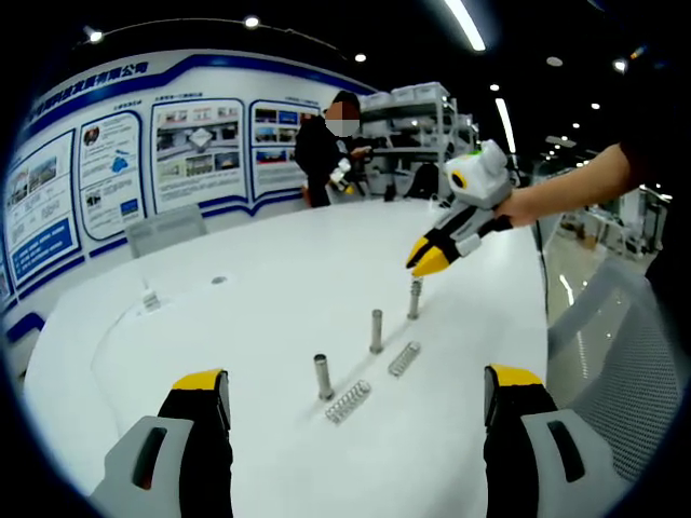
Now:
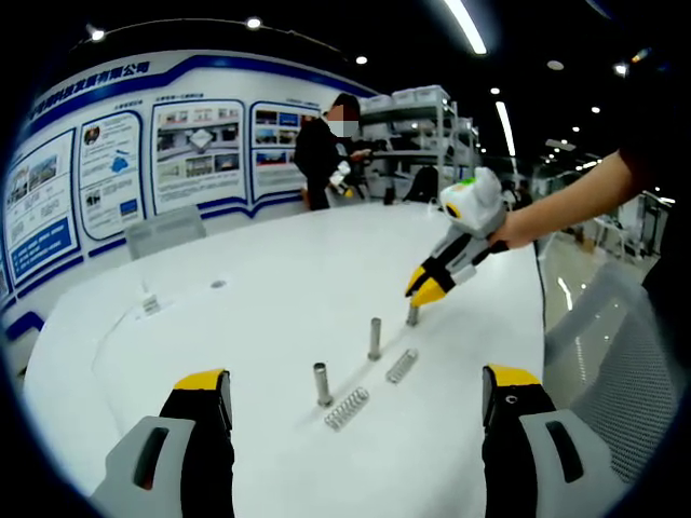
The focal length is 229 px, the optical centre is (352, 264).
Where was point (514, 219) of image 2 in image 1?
moved
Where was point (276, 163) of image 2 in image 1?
[277, 161]
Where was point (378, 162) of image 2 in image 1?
[378, 159]
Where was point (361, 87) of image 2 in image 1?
[360, 85]
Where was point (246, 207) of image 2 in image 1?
[247, 205]
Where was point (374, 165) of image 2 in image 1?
[374, 162]
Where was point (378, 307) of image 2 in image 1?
[379, 299]
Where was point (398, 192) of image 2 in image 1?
[399, 189]
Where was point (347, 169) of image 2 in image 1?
[347, 166]
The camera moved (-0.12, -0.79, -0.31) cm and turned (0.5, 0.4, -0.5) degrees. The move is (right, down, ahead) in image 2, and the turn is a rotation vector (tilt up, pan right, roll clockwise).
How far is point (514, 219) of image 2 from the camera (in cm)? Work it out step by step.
Same point in image 1: it moved, so can't triangulate
Estimated depth ≈ 24.7 cm
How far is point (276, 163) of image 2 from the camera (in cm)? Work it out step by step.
Same point in image 1: (277, 161)
Lens distortion: too large to triangulate
Estimated depth ≈ 222.1 cm
